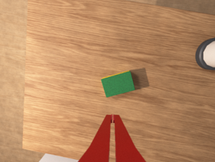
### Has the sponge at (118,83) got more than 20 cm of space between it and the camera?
yep

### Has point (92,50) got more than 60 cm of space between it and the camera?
nope

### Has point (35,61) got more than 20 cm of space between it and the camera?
yep

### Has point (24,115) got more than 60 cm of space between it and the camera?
nope

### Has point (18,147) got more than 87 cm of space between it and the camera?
yep

